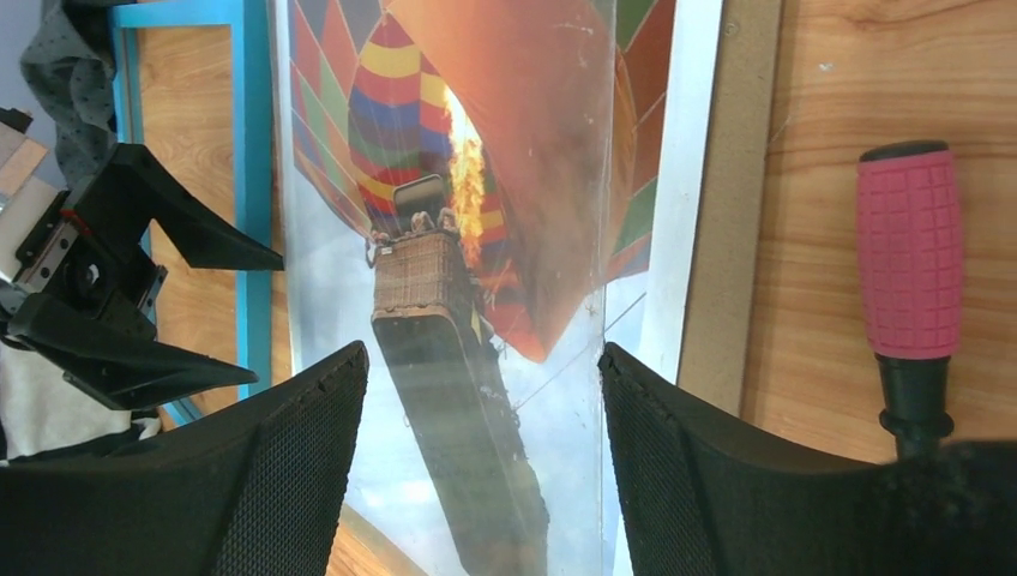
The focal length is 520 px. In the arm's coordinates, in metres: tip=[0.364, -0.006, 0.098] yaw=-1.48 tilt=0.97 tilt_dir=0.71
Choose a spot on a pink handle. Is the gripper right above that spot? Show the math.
Pink handle: at (909, 209)
Going straight down, the gripper lands at: (610, 316)
Gap right in the image ≈ 0.092 m
Gap up in the image ≈ 0.042 m
Image right, in the arm's axes = (cos(yaw), sin(yaw)) = (cos(-1.48), sin(-1.48)) = (0.091, -0.996)
Image up, in the arm's axes = (-sin(yaw), cos(yaw)) = (0.996, 0.091)
Move = gap right × image right + gap up × image up = 0.092 × (0.091, -0.996) + 0.042 × (0.996, 0.091) = (0.050, -0.088) m
New position = tip + move = (0.364, -0.006) + (0.050, -0.088) = (0.414, -0.094) m
Length of the move = √(0.050² + (-0.088)²) = 0.101 m
Lined up (within 0.02 m)? 0.101 ≥ 0.02, so no
